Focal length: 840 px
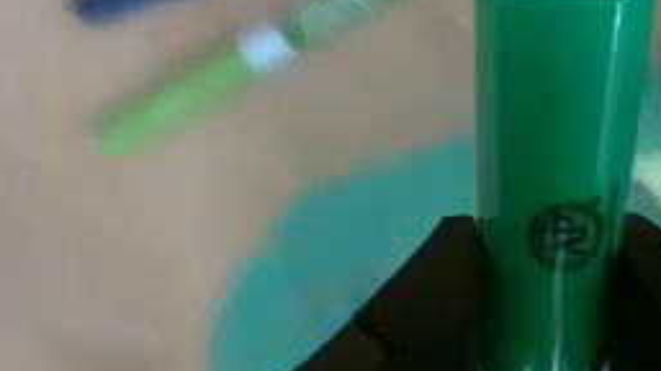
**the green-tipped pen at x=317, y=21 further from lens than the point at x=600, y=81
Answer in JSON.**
{"answer": true}

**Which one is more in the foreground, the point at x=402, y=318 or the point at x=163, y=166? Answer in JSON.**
{"answer": "point at x=402, y=318"}

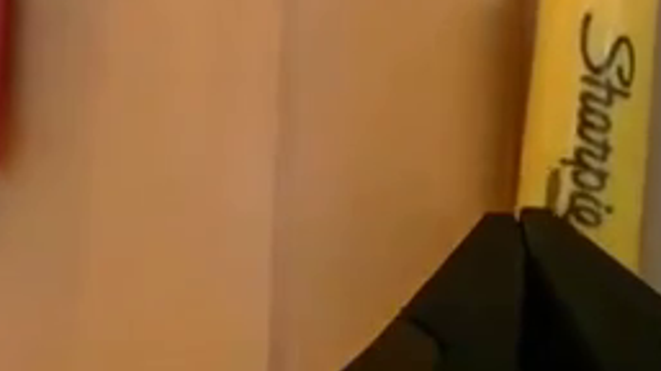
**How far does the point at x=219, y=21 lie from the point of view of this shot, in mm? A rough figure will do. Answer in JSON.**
{"answer_mm": 165}

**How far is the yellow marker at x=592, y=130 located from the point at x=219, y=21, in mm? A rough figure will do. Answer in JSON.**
{"answer_mm": 82}

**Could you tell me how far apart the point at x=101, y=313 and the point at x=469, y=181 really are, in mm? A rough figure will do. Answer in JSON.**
{"answer_mm": 85}

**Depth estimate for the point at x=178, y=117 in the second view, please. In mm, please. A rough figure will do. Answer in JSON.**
{"answer_mm": 170}

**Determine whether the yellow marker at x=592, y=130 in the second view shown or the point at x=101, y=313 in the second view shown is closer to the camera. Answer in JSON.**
{"answer": "yellow marker at x=592, y=130 in the second view shown"}

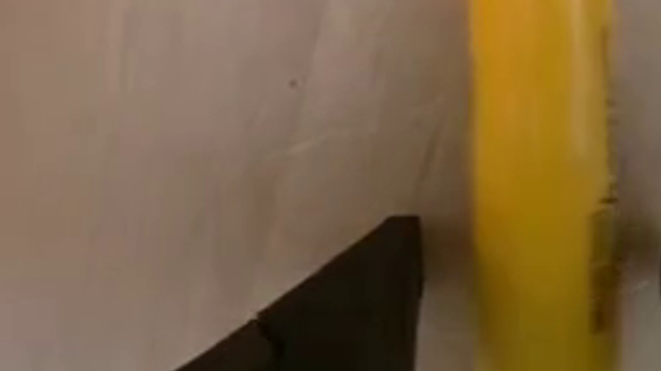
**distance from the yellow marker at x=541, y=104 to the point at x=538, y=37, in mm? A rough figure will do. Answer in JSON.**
{"answer_mm": 7}

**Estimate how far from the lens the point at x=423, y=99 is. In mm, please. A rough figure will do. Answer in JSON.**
{"answer_mm": 102}

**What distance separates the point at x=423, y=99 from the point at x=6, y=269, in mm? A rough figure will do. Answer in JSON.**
{"answer_mm": 55}

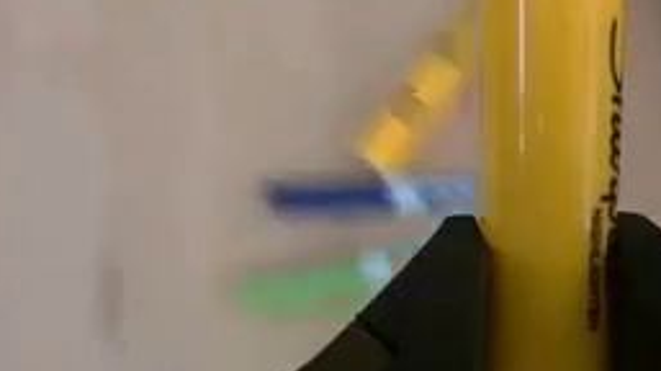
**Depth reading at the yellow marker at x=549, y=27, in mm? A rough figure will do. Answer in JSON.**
{"answer_mm": 84}

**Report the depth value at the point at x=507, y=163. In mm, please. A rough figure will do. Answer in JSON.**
{"answer_mm": 88}

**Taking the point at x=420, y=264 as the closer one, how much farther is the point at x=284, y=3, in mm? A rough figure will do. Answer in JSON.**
{"answer_mm": 238}

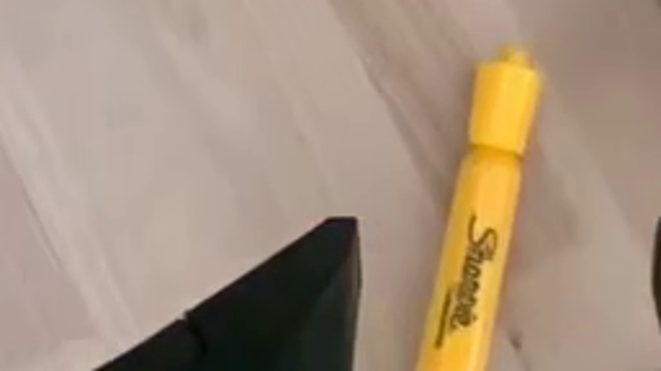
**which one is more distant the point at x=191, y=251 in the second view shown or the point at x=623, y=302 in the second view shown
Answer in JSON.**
{"answer": "point at x=191, y=251 in the second view shown"}

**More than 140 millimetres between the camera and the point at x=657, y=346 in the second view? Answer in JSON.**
{"answer": false}

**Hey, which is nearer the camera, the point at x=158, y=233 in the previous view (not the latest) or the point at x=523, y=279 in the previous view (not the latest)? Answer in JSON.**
{"answer": "point at x=523, y=279 in the previous view (not the latest)"}

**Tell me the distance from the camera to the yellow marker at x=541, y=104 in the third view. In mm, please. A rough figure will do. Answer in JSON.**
{"answer_mm": 87}

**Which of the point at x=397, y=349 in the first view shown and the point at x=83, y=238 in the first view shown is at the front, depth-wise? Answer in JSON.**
{"answer": "point at x=397, y=349 in the first view shown"}

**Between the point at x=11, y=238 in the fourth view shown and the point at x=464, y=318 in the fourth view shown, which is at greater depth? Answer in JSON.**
{"answer": "point at x=11, y=238 in the fourth view shown"}

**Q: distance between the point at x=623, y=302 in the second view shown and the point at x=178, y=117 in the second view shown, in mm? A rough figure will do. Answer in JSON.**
{"answer_mm": 112}

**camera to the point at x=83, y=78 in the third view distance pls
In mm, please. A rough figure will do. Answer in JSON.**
{"answer_mm": 104}

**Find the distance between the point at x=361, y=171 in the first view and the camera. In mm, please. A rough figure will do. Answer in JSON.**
{"answer_mm": 242}

